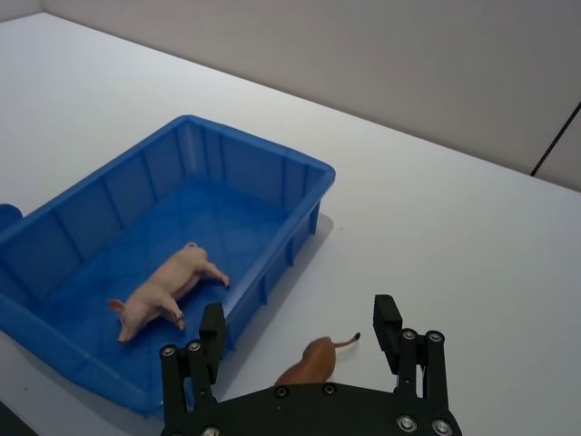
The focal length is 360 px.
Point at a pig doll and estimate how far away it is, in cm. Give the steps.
Position in the image: (174, 279)
Opposite edges: (119, 335), (214, 265)
Size in pixels = sqrt((214 - 119)**2 + (335 - 265)**2) = 118 px
Real size ~ 8.6 cm
Depth = focal length * real size / size in pixels = 360 * 8.6 / 118 = 26.2 cm
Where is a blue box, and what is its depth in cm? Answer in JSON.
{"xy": [206, 183], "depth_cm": 40.0}
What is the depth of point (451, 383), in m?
0.265
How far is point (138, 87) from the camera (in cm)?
55.8
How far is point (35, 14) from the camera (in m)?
0.749
